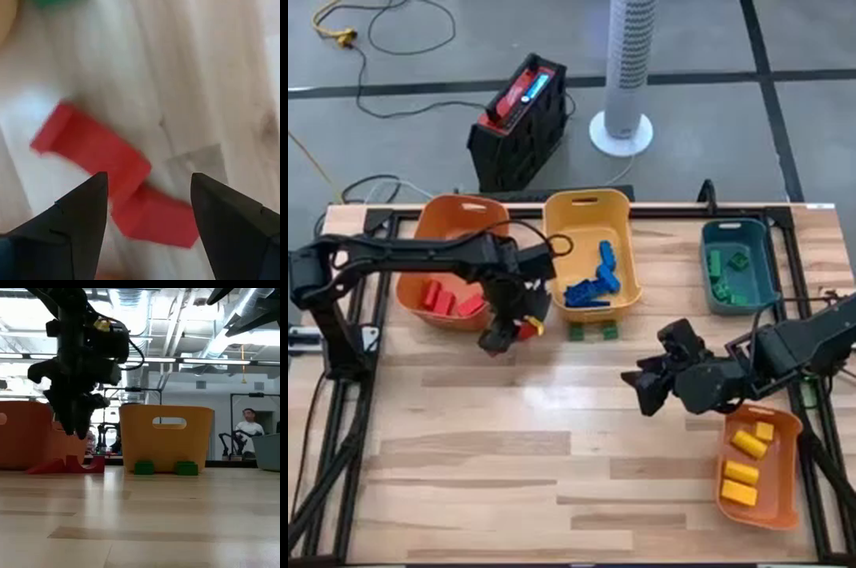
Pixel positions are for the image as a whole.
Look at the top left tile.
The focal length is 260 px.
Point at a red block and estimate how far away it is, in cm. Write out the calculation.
Pixel: (109, 164)
Endpoints: (47, 121), (138, 187)
Size in the image = √((138 − 47)² + (187 − 121)²) = 112 px
Actual size ≈ 6.5 cm
Depth = focal length × actual size / size in the image = 260 × 6.5 / 112 = 15.1 cm
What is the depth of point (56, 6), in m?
0.146
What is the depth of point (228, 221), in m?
0.072
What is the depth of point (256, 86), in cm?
17.6
